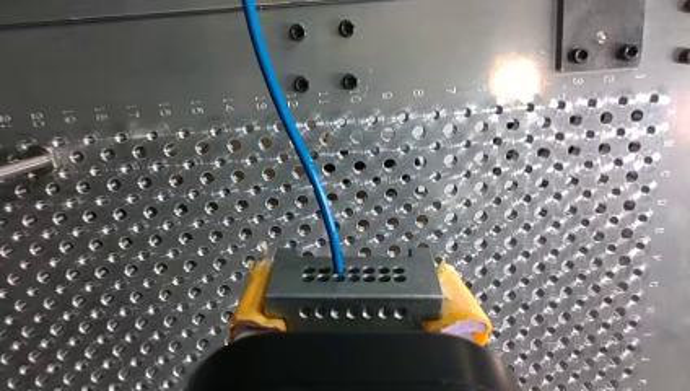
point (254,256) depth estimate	13 inches
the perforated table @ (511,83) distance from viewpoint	12 inches
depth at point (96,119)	12 inches
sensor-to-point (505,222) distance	13 inches
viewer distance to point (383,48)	12 inches
